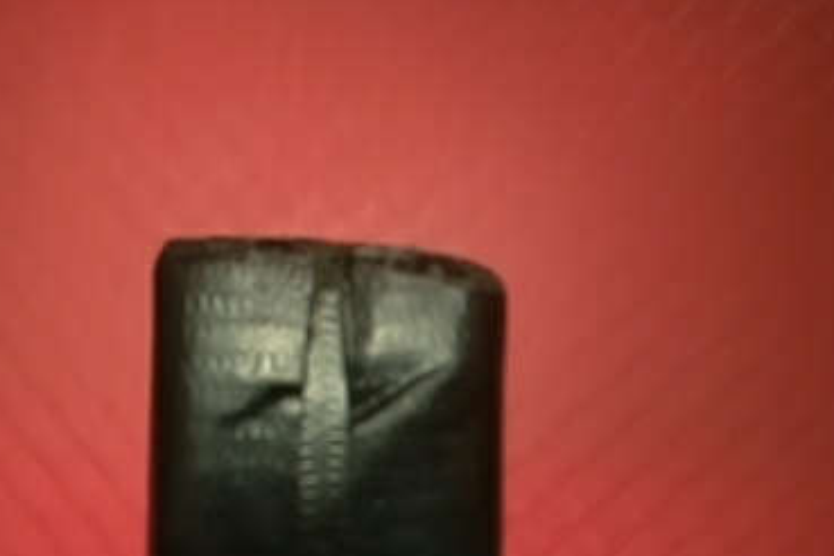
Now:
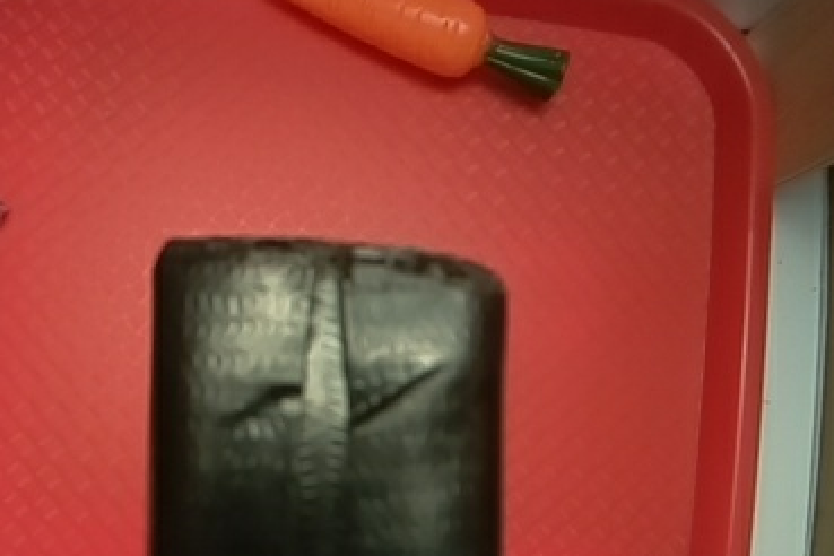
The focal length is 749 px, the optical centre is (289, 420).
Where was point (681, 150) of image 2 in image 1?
out of view
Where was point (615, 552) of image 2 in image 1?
out of view
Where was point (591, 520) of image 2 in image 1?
[805, 480]
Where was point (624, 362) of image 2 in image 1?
out of view
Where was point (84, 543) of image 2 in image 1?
out of view
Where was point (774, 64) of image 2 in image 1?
out of view
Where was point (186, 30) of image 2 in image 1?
out of view
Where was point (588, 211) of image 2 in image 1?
out of view
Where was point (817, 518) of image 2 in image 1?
out of view
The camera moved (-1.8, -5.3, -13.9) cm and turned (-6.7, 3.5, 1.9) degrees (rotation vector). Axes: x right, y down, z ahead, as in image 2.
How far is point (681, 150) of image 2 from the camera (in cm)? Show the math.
In image 1: out of view, so can't triangulate
Estimated depth ≈ 32.6 cm
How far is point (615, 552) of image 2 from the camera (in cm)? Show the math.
In image 1: out of view, so can't triangulate
Estimated depth ≈ 31.6 cm
